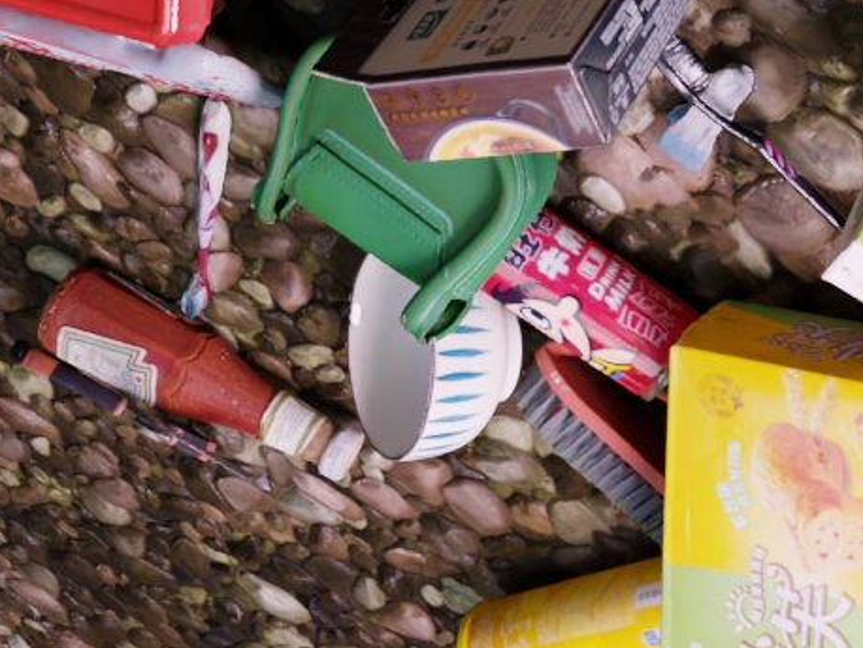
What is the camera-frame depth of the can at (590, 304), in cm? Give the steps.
Edges: (496, 266), (667, 383)
True span parallel to the image plane ≈ 10.4 cm
Apparent span = sqrt((667 - 496)^2 + (383 - 266)^2) = 207 px
Focal length ≈ 1730 px
Distance = focal length * true span / apparent span = 1730 * 10.4 / 207 = 86.9 cm
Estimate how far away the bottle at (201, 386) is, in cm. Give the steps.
Edges: (51, 294), (354, 466)
True span parallel to the image plane ≈ 21.3 cm
Apparent span = sqrt((354 - 51)^2 + (466 - 294)^2) = 348 px
Distance = focal length * true span / apparent span = 1730 * 21.3 / 348 = 105.9 cm
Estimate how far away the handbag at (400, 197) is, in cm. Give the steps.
Edges: (289, 79), (541, 210)
True span parallel to the image plane ≈ 13.3 cm
Apparent span = sqrt((541 - 289)^2 + (210 - 79)^2) = 284 px
Distance = focal length * true span / apparent span = 1730 * 13.3 / 284 = 81.0 cm
